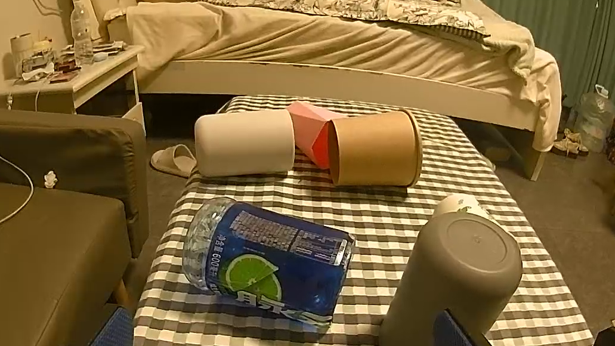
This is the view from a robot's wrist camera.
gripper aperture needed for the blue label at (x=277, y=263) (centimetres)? Best guess: 8.8 centimetres.
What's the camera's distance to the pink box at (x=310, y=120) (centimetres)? 41.8 centimetres from the camera.
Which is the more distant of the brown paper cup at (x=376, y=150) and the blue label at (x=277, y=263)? That's the brown paper cup.
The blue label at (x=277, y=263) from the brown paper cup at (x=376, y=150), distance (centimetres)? About 18.7 centimetres apart.
